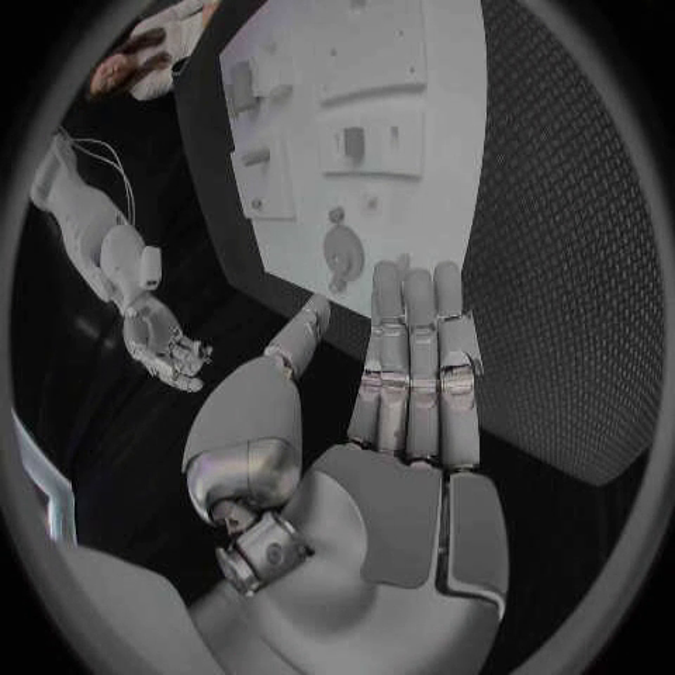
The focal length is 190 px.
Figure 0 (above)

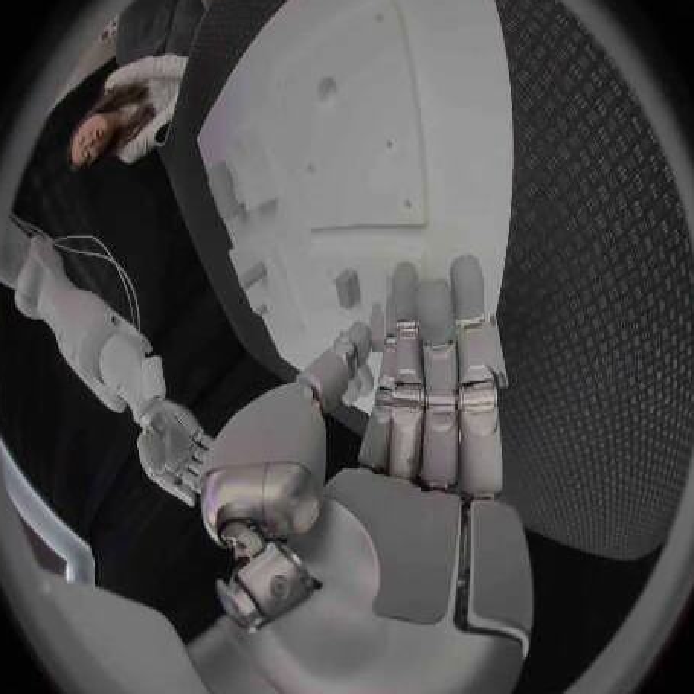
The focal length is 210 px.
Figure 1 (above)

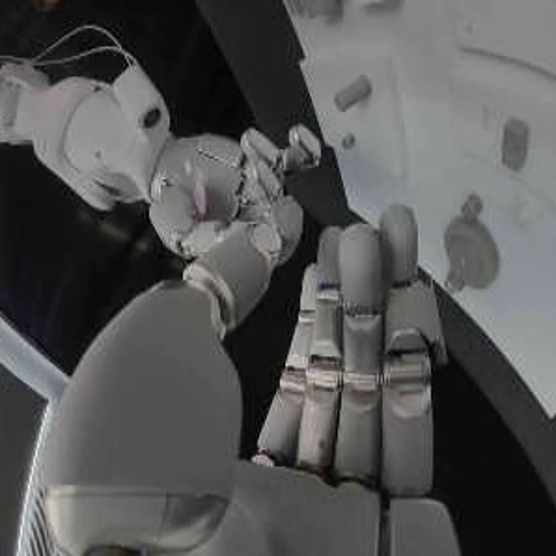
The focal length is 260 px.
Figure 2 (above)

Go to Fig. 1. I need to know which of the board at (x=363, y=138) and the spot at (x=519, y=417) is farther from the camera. The spot at (x=519, y=417)
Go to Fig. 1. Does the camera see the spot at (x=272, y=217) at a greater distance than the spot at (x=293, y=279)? No
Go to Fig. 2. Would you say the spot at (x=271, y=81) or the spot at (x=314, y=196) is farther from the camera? The spot at (x=314, y=196)
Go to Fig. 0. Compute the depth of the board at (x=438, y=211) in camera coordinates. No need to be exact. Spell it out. Fifteen centimetres
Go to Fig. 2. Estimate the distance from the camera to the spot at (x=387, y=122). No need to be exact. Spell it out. Twenty-one centimetres
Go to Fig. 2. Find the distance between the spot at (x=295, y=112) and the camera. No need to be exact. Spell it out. Forty-one centimetres
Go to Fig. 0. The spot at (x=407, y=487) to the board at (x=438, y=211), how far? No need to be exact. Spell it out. Seventeen centimetres
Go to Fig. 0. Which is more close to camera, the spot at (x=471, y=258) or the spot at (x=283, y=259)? The spot at (x=471, y=258)
